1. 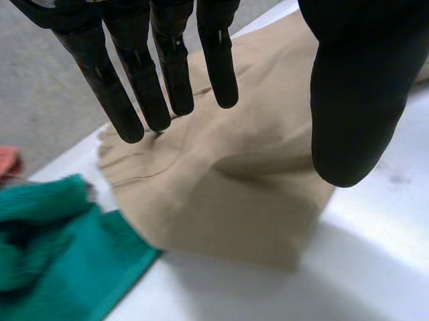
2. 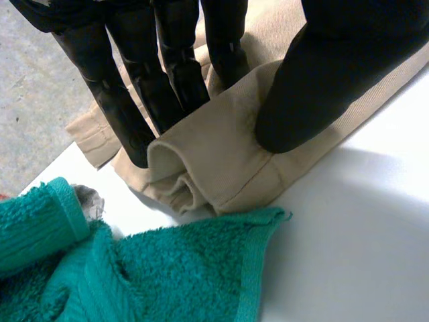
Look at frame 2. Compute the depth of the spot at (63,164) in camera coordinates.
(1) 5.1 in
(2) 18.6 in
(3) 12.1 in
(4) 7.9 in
2
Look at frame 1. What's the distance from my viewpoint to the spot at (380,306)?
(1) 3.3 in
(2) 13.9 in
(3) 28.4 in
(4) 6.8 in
4
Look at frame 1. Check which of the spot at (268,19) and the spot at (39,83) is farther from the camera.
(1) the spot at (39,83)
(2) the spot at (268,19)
2
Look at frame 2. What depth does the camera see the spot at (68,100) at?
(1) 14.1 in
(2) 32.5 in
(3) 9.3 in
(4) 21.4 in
4
